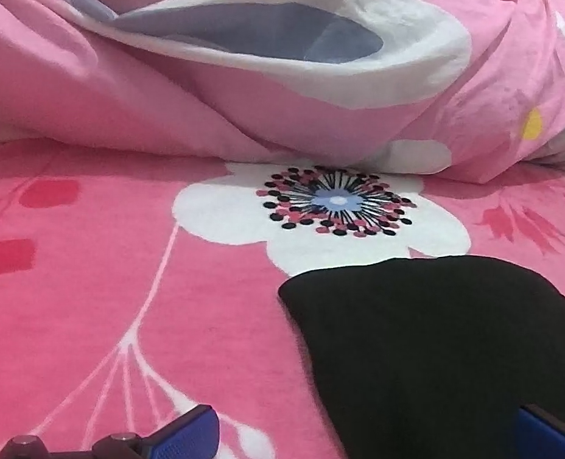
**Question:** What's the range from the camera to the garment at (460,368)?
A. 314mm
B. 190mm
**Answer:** B

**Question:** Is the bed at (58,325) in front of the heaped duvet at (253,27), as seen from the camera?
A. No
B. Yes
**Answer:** B

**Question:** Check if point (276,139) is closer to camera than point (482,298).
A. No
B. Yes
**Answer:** A

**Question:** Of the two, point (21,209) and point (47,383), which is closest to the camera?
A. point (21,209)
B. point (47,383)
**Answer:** B

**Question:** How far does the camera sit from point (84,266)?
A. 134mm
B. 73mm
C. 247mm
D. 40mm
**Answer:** C

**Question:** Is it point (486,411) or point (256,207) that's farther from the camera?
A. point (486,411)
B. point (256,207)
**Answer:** B

